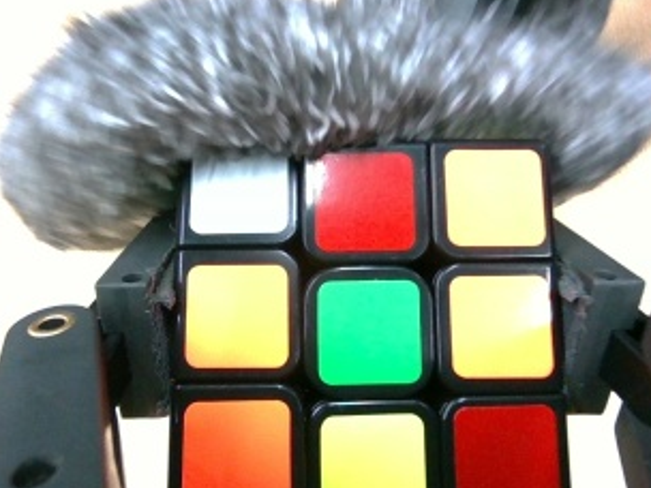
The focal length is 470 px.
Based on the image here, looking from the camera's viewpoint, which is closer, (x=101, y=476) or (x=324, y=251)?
(x=101, y=476)

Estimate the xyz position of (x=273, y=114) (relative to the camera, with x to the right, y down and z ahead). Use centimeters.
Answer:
(-1.0, -2.5, 8.8)

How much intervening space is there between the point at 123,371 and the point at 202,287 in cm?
1.8

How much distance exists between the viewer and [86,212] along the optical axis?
0.099 m

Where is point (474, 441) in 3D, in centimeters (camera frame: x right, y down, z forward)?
(2.4, 3.2, 7.5)

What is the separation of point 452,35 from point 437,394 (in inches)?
2.62

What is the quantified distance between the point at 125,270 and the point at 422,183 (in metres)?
0.053

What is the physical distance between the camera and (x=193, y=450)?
75mm

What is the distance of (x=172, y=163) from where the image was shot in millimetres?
83

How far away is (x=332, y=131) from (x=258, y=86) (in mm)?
16

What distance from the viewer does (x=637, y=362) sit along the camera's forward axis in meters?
0.070

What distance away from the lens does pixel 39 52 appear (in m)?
0.369

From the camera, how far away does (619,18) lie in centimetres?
25.1

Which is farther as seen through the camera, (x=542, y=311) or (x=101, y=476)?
(x=542, y=311)

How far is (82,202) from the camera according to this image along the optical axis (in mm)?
98

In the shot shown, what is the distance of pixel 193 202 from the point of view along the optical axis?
0.269ft

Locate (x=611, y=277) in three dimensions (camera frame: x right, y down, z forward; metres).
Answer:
(0.046, 0.005, 0.076)

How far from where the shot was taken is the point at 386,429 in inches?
2.97

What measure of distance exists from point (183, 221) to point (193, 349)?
2.2cm

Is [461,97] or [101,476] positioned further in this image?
[461,97]

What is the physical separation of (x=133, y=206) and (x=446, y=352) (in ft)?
0.216
